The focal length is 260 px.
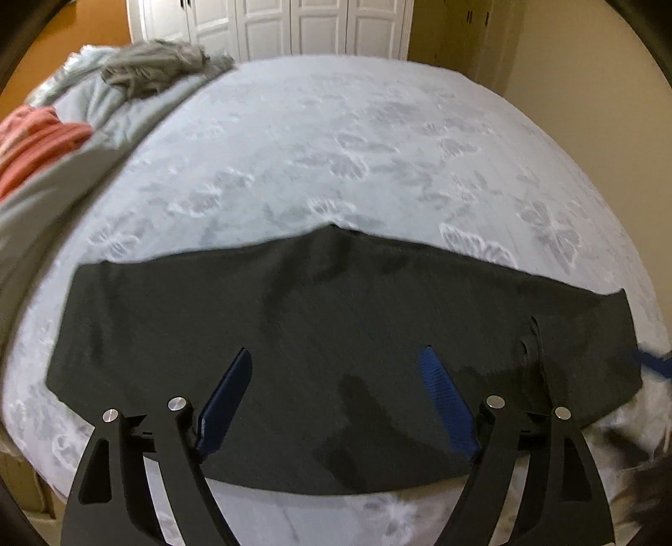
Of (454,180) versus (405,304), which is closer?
(405,304)

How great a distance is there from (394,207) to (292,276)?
15.3 centimetres

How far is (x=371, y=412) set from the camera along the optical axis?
16.9 centimetres

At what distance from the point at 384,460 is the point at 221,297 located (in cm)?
18.5

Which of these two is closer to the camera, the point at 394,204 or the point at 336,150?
the point at 394,204

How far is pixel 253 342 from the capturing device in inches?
7.59

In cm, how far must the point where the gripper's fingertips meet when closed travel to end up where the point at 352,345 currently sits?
6.8

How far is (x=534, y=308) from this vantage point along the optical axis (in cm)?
21.8

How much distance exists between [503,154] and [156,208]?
63.7 centimetres

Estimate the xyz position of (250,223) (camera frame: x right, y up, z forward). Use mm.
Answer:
(-99, 67, 277)

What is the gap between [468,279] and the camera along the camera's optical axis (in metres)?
0.231

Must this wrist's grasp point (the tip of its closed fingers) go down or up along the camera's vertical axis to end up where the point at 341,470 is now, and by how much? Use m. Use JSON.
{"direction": "down", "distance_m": 0.095}

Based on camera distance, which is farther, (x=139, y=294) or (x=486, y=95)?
(x=486, y=95)

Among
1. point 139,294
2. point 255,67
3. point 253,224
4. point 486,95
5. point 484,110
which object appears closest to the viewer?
point 139,294

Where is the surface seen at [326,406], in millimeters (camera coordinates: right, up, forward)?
(-9, -88, 170)

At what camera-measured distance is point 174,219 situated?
28.5 centimetres

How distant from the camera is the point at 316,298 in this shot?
8.47 inches

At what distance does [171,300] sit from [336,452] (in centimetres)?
19.2

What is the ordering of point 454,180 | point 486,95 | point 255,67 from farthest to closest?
1. point 255,67
2. point 486,95
3. point 454,180

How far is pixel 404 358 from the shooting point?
0.626 ft

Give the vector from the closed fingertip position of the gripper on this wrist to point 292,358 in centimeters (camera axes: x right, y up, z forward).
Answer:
(-3.4, -2.2, 5.8)

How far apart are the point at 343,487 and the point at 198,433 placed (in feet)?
0.433

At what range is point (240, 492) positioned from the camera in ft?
0.438

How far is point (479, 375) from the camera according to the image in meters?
0.182

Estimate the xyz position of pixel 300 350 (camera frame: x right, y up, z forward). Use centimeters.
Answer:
(-2.9, -5.2, 19.2)

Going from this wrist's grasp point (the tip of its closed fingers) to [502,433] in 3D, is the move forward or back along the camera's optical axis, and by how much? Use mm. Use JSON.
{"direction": "back", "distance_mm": 78}

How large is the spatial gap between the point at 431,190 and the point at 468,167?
12.1 centimetres
